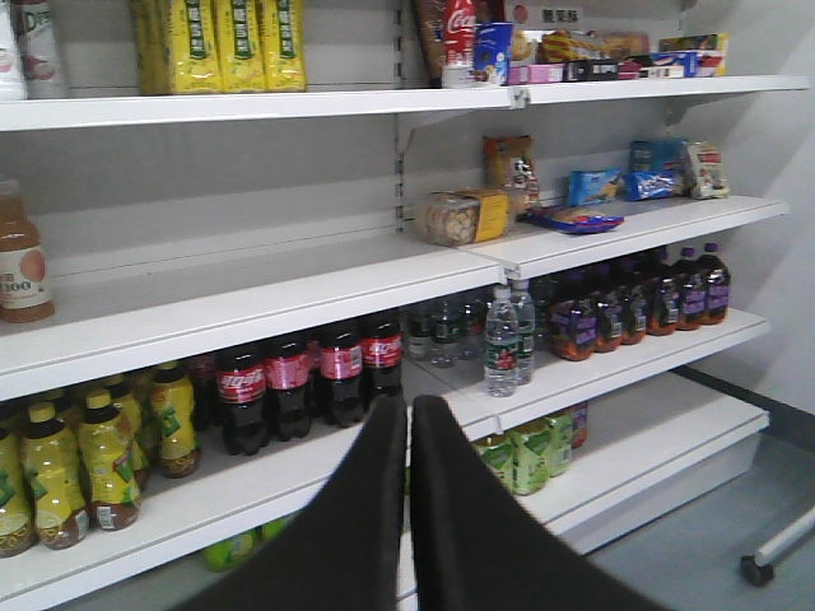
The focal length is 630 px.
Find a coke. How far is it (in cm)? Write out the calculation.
Location: (238, 365)
Edge pixels: (220, 401), (264, 397)
Apparent size = sqrt((264 - 220)^2 + (401 - 397)^2) = 44 px
Physical size ≈ 7.1 cm
Distance = focal length * physical size / apparent size = 630 * 7.1 / 44 = 101.7 cm
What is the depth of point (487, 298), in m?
1.398
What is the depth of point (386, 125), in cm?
128.6
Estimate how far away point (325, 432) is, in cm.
113.8
